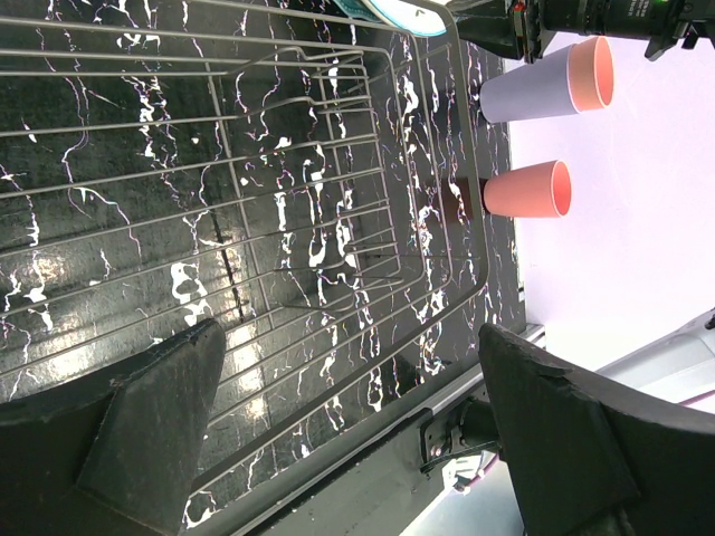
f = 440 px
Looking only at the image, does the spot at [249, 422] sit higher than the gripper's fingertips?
Nope.
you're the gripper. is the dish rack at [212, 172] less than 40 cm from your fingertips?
Yep.
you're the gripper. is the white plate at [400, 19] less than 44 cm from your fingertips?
Yep.
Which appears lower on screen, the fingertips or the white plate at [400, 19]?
The fingertips.
